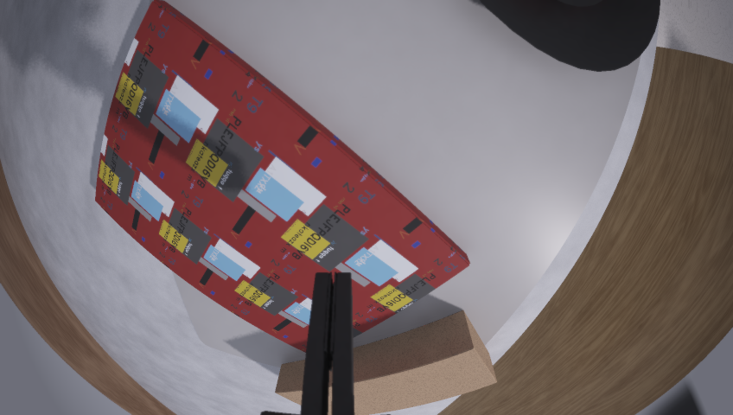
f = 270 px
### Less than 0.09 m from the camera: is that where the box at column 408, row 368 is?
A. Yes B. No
B

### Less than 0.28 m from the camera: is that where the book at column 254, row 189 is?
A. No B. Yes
B

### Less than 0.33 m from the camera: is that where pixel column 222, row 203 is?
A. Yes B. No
A

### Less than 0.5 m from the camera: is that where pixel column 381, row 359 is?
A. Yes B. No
A

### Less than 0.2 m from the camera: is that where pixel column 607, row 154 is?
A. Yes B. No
A

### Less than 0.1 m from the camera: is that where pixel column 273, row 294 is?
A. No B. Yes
A

